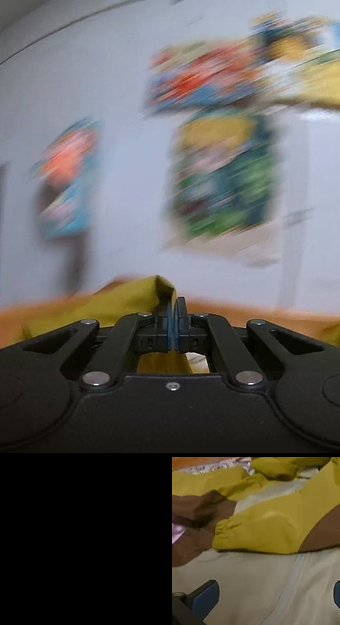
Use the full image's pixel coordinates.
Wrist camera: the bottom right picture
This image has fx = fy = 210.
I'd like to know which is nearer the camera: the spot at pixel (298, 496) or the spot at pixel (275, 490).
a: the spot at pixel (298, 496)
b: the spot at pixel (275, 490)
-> a: the spot at pixel (298, 496)
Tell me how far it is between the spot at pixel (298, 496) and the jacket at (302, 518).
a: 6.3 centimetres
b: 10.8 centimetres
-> a: 6.3 centimetres
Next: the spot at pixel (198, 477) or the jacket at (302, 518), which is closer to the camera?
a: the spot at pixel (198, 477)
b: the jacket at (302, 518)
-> b: the jacket at (302, 518)
